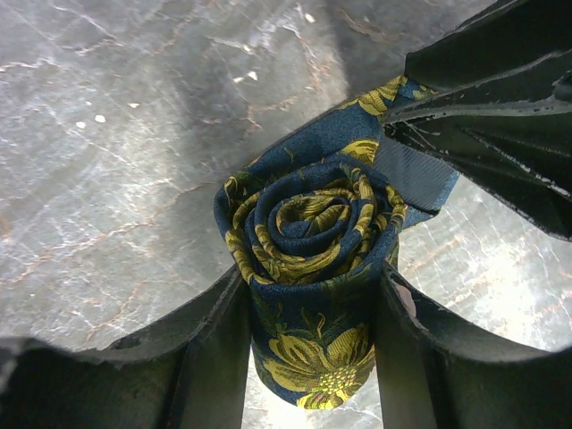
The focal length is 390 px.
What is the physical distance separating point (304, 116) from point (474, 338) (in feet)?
0.39

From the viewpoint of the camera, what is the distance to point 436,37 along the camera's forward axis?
6.31 inches

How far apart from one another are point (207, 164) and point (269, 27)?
6.0 cm

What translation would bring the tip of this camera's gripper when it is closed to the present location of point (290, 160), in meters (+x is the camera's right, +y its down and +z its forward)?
(-0.008, -0.041, 0.012)

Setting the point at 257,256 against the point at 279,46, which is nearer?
the point at 257,256

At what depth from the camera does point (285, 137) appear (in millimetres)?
165

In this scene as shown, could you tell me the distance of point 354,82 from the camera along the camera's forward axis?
16.2cm

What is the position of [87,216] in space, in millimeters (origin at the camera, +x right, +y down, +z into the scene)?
(-82, 1, 167)

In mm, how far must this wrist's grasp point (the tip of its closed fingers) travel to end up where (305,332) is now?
38

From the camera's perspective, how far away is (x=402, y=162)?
158 mm

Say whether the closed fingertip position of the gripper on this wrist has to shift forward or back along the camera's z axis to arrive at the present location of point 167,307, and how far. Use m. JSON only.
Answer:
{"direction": "forward", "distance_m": 0.041}

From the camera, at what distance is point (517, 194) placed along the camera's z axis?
0.429ft

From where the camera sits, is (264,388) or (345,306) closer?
(345,306)

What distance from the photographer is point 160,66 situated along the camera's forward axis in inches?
5.88

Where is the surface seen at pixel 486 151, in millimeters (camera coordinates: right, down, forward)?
(70, -22, 129)

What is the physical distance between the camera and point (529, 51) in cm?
12.4

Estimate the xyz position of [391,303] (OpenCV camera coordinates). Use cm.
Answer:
(2.6, 2.2, 9.4)

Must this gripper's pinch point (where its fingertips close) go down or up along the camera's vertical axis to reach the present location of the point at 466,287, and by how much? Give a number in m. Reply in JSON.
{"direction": "down", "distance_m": 0.024}

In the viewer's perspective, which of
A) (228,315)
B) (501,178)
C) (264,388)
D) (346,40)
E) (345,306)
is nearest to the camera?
(228,315)

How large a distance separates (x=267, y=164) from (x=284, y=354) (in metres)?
0.07

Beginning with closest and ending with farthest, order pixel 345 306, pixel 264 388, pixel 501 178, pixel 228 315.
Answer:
pixel 228 315 < pixel 345 306 < pixel 501 178 < pixel 264 388

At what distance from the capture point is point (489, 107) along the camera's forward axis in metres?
0.10

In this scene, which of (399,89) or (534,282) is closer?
(399,89)

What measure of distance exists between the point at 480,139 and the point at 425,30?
6.5 cm

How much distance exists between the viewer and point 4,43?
0.14m

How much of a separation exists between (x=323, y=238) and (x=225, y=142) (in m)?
0.07

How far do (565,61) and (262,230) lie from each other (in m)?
0.10
